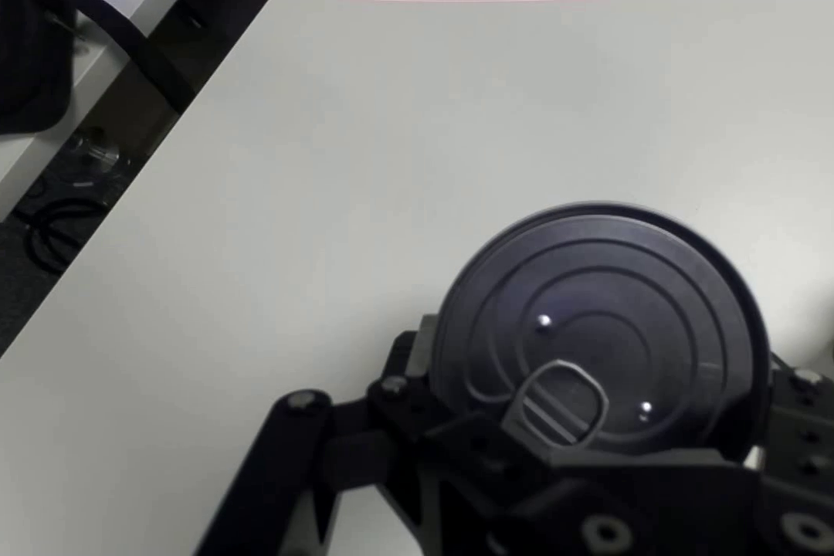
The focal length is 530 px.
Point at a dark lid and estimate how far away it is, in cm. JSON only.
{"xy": [598, 292], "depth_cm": 13.8}
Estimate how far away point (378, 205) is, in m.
0.391
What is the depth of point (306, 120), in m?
0.408
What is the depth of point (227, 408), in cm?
38.3
